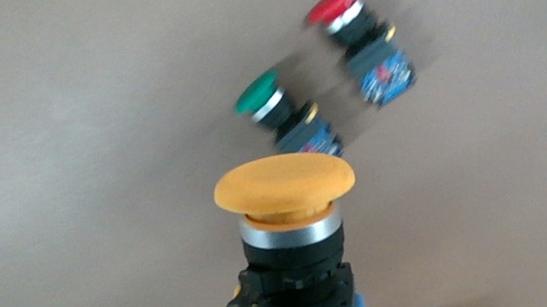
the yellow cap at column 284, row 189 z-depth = 12.6 cm
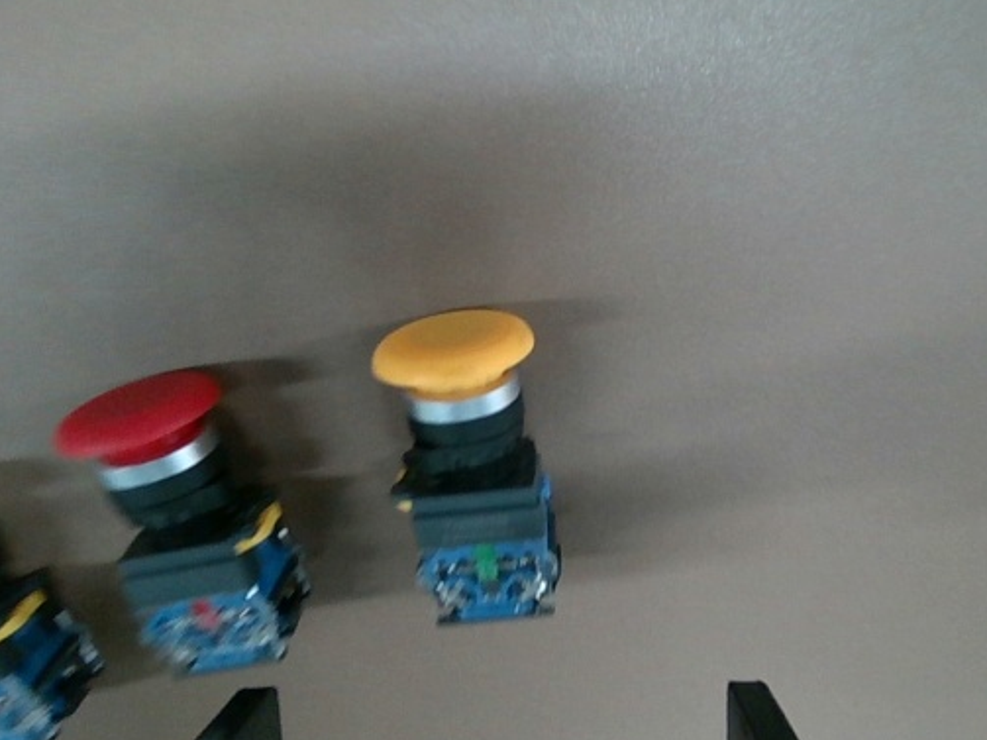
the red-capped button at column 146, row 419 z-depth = 18.6 cm
